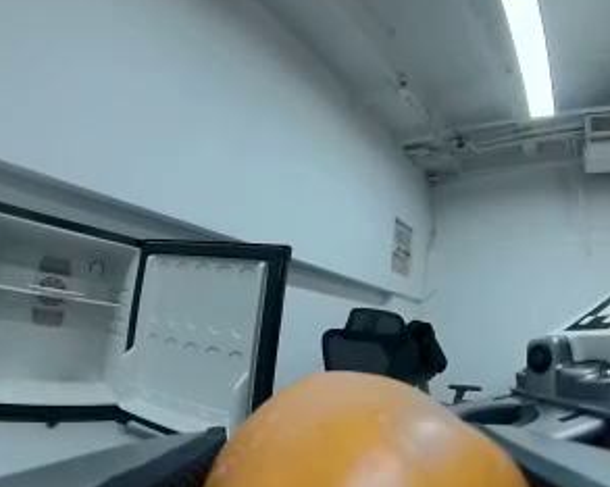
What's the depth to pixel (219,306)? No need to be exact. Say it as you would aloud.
sixty-seven centimetres
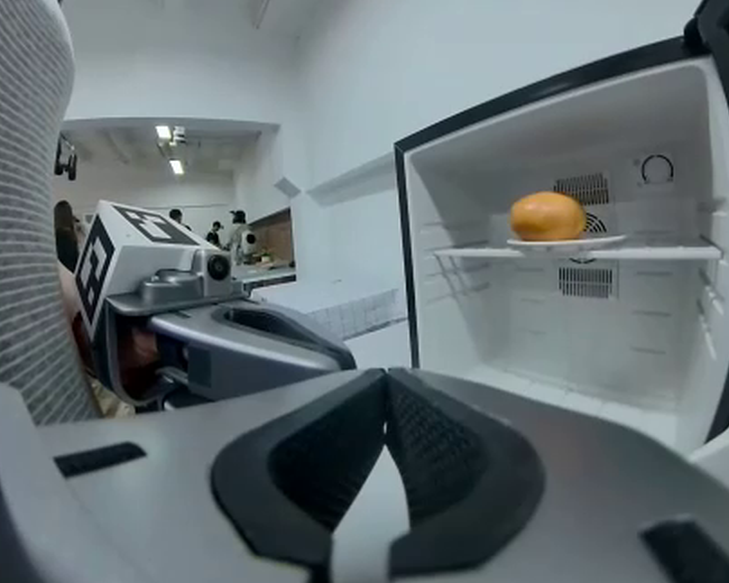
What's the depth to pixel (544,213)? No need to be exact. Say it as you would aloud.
twenty-five centimetres
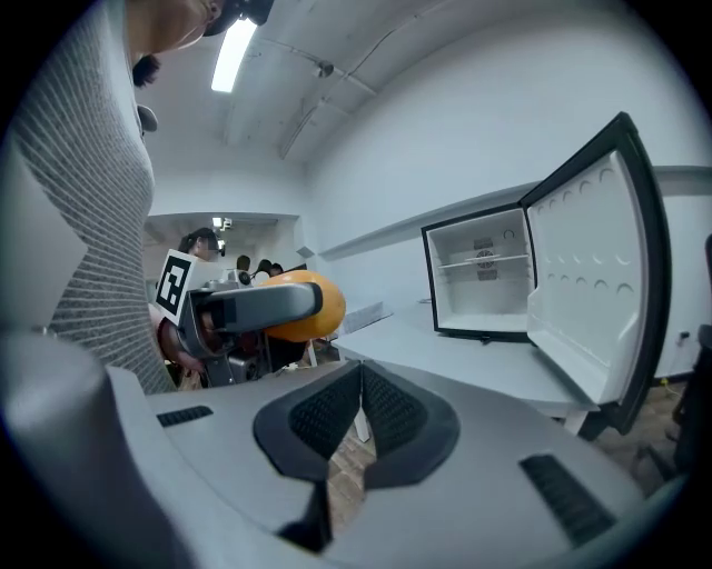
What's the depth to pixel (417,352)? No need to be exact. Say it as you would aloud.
sixty centimetres
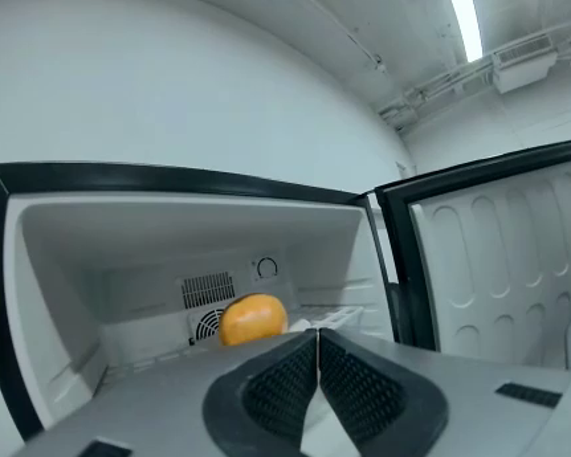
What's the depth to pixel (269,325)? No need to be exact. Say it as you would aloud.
eighteen centimetres
